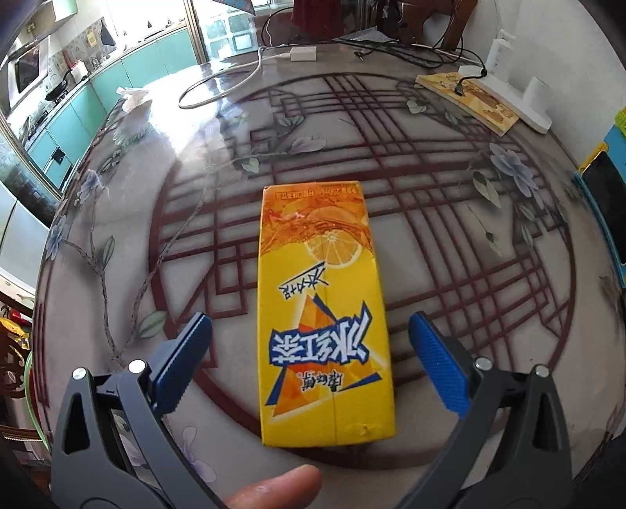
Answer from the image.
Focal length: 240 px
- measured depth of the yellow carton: 88 millimeters
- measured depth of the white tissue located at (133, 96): 282 millimeters
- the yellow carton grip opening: 54 millimeters
